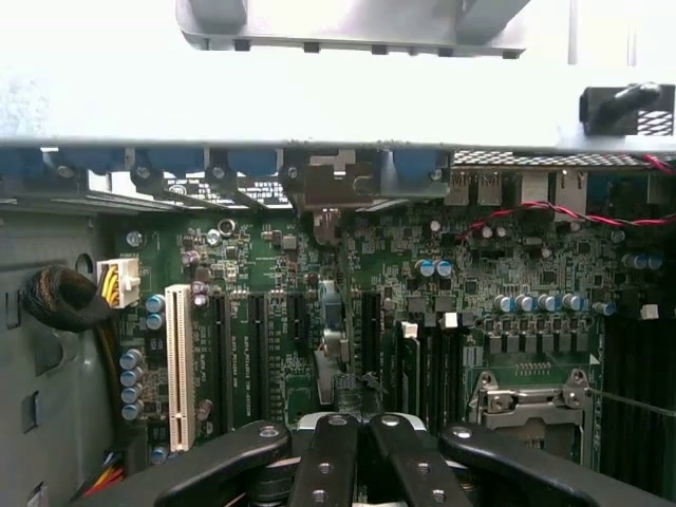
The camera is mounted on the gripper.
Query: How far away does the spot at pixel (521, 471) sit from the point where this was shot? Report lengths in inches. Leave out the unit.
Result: 3.2
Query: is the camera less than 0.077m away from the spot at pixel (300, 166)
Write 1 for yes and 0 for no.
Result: 0
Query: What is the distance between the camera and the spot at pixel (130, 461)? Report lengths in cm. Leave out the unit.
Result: 20.6
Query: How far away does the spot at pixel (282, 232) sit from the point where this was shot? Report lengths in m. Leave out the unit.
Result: 0.225
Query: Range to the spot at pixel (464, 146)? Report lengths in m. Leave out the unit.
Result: 0.078
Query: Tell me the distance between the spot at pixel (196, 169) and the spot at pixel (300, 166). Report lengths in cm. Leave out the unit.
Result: 2.7
